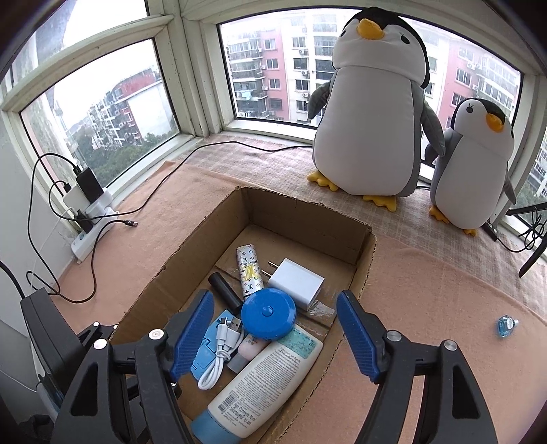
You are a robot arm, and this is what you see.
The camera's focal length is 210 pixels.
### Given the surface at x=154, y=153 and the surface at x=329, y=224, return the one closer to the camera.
The surface at x=329, y=224

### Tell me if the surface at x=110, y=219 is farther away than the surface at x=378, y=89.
Yes

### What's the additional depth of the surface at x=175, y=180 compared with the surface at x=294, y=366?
9.5 in

